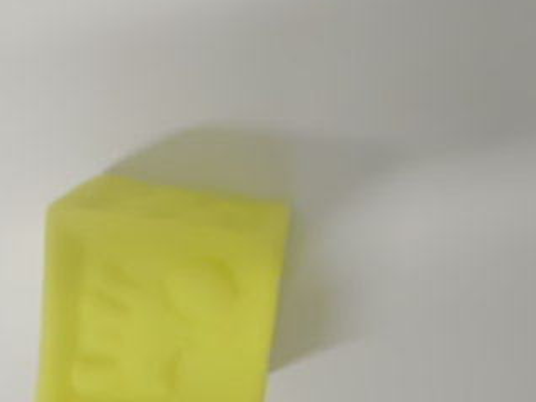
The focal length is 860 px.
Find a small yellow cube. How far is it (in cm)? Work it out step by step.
Pixel: (160, 273)
Opposite edges: (45, 297), (274, 324)
Span in the image = sqrt((274 - 45)^2 + (324 - 297)^2) = 231 px
Physical span ≈ 5.6 cm
Depth = focal length * physical span / span in the image = 860 * 5.6 / 231 = 20.8 cm
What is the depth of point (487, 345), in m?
0.258
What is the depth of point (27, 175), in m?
0.245
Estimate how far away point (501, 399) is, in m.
0.263
